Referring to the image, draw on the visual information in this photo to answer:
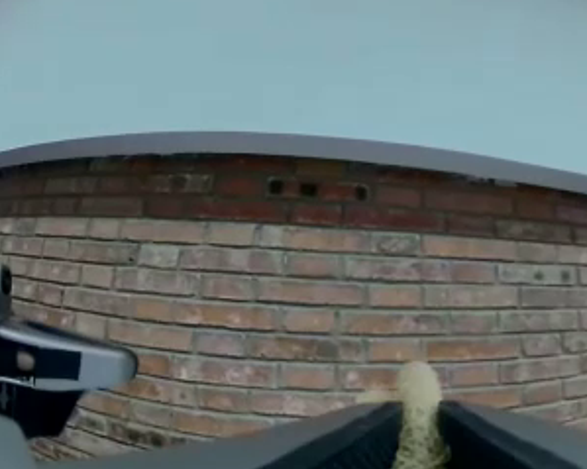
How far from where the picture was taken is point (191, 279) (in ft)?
2.276

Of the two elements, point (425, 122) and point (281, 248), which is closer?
point (425, 122)

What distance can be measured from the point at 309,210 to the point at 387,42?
1.422ft

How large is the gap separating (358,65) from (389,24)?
16.8cm

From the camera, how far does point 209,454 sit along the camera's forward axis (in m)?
0.071

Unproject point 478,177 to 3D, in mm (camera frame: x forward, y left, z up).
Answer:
(623, -436, 150)

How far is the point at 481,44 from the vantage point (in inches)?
22.69

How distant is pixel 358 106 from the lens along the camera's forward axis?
1.879ft

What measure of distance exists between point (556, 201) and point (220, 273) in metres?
0.858

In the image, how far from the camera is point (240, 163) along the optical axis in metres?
0.742

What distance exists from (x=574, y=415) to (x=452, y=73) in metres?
0.907

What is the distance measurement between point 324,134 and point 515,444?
0.572 meters

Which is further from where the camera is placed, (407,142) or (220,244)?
(220,244)

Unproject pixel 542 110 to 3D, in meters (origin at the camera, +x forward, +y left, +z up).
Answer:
(0.502, -0.549, 0.316)

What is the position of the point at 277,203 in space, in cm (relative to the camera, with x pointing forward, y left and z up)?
(70.0, 3.6, 7.0)

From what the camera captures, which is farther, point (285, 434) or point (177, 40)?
point (177, 40)

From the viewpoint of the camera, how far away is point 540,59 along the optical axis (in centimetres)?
54.0

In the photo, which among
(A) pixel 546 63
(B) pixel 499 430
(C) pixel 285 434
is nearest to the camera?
(B) pixel 499 430

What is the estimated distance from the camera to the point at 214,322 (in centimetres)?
65.9

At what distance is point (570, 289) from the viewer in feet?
1.664

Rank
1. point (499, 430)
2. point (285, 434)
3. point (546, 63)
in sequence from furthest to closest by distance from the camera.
point (546, 63), point (285, 434), point (499, 430)

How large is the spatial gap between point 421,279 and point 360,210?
0.677 feet

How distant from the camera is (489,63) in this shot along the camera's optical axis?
1.829ft
